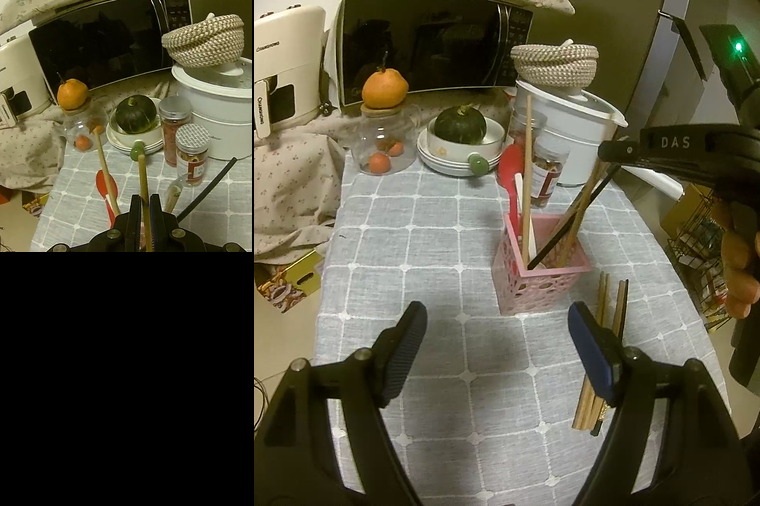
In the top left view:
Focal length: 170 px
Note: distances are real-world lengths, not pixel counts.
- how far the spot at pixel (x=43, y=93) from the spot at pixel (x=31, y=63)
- about 12 centimeters
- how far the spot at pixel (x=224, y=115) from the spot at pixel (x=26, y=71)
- about 57 centimeters
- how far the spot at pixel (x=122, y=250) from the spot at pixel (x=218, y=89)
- about 26 centimeters
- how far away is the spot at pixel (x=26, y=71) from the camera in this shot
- about 49 centimeters
